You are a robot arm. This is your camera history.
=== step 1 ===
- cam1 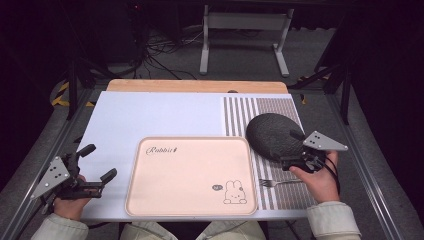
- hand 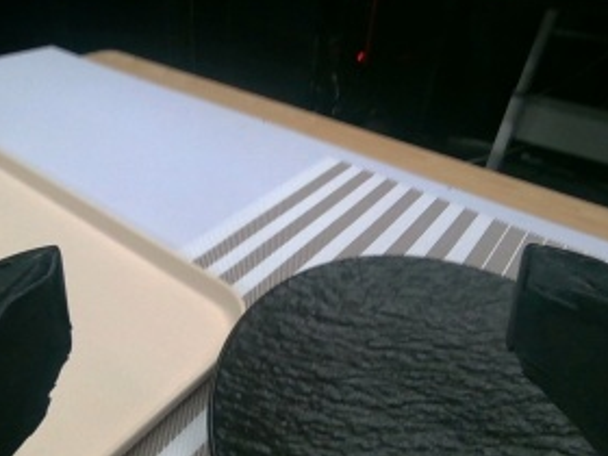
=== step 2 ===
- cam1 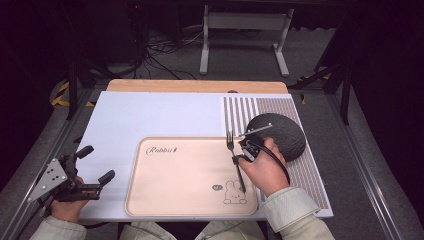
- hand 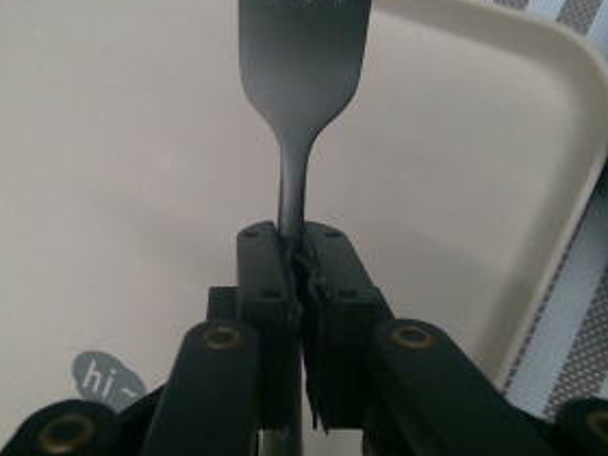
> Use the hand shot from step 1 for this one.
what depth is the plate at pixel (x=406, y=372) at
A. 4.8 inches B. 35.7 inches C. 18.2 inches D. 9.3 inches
D
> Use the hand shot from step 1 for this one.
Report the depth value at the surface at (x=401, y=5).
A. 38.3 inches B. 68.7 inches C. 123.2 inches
B
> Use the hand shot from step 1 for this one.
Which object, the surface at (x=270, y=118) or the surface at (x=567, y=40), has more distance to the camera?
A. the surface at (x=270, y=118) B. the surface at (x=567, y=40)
B
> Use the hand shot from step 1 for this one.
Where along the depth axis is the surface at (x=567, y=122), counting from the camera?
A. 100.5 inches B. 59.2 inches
B
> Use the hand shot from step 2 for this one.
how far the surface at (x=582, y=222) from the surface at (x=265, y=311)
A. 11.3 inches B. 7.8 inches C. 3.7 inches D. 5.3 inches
D
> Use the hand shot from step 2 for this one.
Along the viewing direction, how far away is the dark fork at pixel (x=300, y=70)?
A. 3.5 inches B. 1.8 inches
A
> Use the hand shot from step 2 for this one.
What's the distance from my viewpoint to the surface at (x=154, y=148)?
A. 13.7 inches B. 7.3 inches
B
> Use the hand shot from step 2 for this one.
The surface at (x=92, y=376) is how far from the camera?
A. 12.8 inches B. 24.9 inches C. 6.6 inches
C
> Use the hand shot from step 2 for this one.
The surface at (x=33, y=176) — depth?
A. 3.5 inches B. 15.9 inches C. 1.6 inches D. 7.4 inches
D
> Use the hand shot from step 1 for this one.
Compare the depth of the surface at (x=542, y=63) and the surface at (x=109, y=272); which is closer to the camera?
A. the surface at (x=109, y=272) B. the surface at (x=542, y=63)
A
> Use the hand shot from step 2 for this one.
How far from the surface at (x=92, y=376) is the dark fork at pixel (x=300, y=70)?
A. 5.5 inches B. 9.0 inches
A
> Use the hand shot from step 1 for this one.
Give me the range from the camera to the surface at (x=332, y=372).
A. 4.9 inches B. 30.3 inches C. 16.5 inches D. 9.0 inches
D
